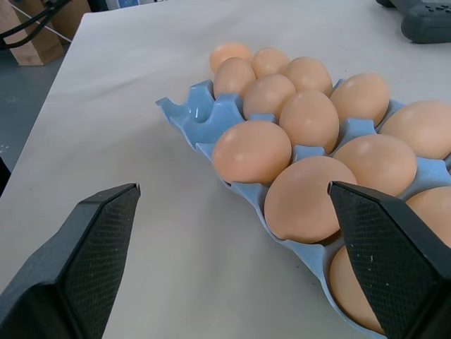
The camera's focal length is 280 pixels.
Query: Please tell me the depth of the tan-orange egg @ x=252, y=152 as seen from the camera. No need to be exact. Say it as you would aloud.
Result: fifteen centimetres
Query: Let's figure out how wide the tan-orange egg @ x=252, y=152 is. No need to be exact. Say it as you would aloud.
Result: four centimetres
